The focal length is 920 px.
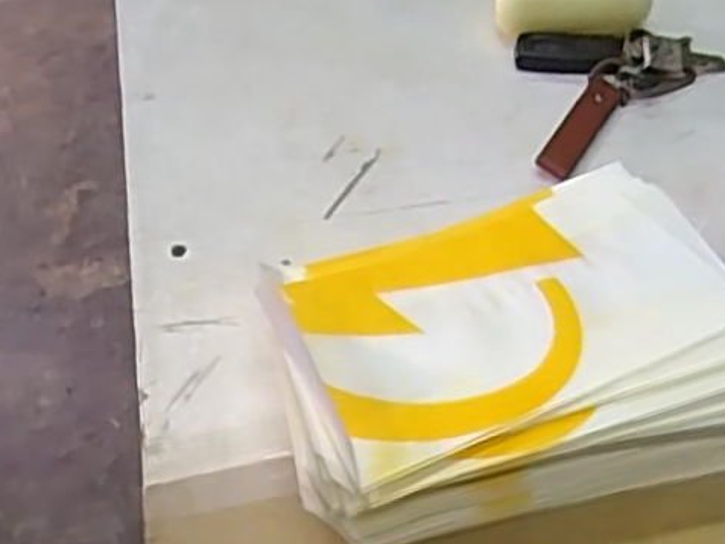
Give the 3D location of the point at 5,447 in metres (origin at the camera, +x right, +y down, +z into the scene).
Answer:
(-0.510, 0.251, 1.311)

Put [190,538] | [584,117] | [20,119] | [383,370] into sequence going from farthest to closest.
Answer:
[20,119] → [584,117] → [190,538] → [383,370]

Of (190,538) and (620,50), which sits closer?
(190,538)

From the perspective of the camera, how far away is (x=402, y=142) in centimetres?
57.3

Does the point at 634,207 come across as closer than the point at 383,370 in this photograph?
No

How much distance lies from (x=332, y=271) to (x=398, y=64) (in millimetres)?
253

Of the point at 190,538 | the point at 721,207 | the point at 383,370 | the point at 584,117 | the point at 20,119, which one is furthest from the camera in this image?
the point at 20,119

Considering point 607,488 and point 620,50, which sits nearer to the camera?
point 607,488

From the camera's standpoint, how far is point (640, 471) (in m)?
0.386

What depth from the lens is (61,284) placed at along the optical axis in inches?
59.46

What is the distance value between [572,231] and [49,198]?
143.5cm

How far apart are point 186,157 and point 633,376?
34.2 cm

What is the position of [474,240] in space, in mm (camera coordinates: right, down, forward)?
(52, -14, 426)

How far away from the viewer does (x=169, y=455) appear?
1.421ft

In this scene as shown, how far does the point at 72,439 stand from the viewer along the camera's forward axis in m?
1.296

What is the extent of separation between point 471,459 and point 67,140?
156.2 cm

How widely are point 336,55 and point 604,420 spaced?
387 mm

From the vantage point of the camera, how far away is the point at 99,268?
1.522 m

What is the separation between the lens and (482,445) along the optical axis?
330 mm

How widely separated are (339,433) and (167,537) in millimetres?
118

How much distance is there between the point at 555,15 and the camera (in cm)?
60.7

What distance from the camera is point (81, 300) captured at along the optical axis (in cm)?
148.2

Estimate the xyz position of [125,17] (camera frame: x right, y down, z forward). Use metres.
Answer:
(-0.176, -0.188, 0.693)
